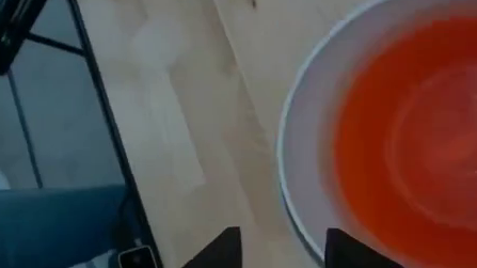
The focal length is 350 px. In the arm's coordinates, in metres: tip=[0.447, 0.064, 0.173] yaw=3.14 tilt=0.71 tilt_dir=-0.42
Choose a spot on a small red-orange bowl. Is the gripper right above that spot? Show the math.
Small red-orange bowl: at (458, 136)
Going straight down, the gripper lands at: (410, 188)
Offset right in the image ≈ 0.030 m
Offset up in the image ≈ 0.036 m
Image right, in the arm's axes = (cos(yaw), sin(yaw)) = (cos(3.14), sin(3.14)) = (-1.000, 0.002)
Image up, in the arm's axes = (-sin(yaw), cos(yaw)) = (-0.002, -1.000)
Move = offset right * image right + offset up * image up = 0.030 * (-1.000, 0.002) + 0.036 * (-0.002, -1.000) = (-0.030, -0.036) m
Goal = tip + move = (0.447, 0.064) + (-0.030, -0.036) = (0.417, 0.028) m
Length of the move = sqrt((-0.030)^2 + (-0.036)^2) = 0.047 m
Lined up (within 0.02 m)? 0.047 >= 0.02, so no
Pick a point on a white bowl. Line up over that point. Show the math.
White bowl: at (314, 125)
Going straight down, the gripper lands at: (410, 188)
Offset right in the image ≈ -0.036 m
Offset up in the image ≈ 0.042 m
Image right, in the arm's axes = (cos(yaw), sin(yaw)) = (cos(3.14), sin(3.14)) = (-1.000, 0.002)
Image up, in the arm's axes = (-sin(yaw), cos(yaw)) = (-0.002, -1.000)
Move = offset right * image right + offset up * image up = -0.036 * (-1.000, 0.002) + 0.042 * (-0.002, -1.000) = (0.036, -0.042) m
Goal = tip + move = (0.447, 0.064) + (0.036, -0.042) = (0.483, 0.022) m
Length of the move = sqrt(0.036^2 + (-0.042)^2) = 0.055 m
Lined up already (within 0.02 m)? 0.055 >= 0.02, so no
